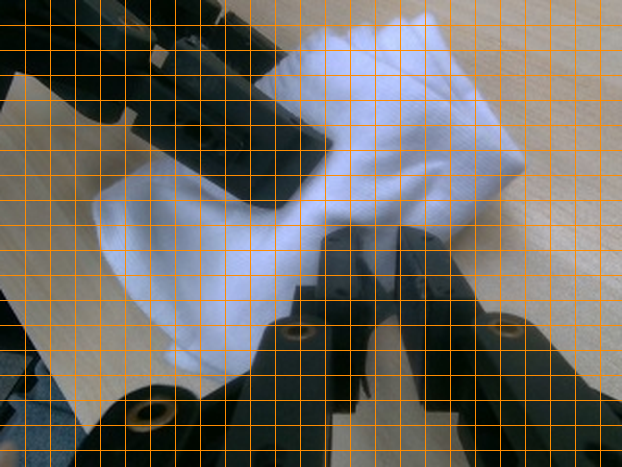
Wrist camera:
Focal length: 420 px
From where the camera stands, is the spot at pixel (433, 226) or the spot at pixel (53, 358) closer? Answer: the spot at pixel (433, 226)
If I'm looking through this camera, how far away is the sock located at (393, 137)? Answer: around 3.6 inches
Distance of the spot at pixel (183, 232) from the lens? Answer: around 4.4 inches
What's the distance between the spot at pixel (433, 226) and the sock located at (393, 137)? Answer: around 0.9 inches
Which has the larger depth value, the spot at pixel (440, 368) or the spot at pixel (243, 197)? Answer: the spot at pixel (243, 197)
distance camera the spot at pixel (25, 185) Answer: around 8.1 inches
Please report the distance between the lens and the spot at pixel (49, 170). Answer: around 8.0 inches
